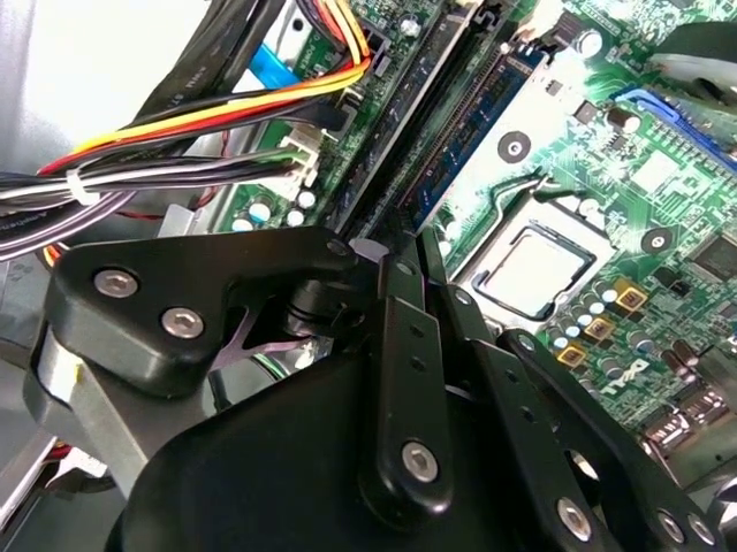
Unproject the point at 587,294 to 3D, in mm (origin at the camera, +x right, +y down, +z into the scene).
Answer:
(94, 10, 193)

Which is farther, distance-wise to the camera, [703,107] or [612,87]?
[612,87]

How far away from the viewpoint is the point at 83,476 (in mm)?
175

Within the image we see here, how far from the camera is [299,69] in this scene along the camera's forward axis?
0.153 meters

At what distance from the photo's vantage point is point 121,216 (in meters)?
0.191

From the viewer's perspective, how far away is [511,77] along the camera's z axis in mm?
148

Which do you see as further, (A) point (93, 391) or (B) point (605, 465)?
(B) point (605, 465)

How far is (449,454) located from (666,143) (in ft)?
0.501

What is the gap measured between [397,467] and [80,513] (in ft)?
0.712

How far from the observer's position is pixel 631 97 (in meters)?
0.143

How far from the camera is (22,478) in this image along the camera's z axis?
0.375 ft

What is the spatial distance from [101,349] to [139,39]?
0.138 metres

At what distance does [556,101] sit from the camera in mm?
155

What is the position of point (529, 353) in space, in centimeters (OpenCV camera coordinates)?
(4.2, 2.1, 11.9)

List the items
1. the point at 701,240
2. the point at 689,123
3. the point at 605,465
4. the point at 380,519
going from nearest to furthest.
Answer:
the point at 380,519, the point at 605,465, the point at 689,123, the point at 701,240

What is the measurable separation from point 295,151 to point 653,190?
135 millimetres

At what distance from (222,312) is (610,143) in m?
0.149

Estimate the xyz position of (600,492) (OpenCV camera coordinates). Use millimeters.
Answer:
(48, 46, 93)

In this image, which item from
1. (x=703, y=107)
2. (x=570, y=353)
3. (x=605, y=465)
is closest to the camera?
(x=605, y=465)

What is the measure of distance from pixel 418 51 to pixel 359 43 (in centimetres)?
3.1

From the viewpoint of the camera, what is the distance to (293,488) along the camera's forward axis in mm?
61

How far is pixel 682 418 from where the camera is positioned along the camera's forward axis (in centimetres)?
23.2

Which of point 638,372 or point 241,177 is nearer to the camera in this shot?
point 241,177
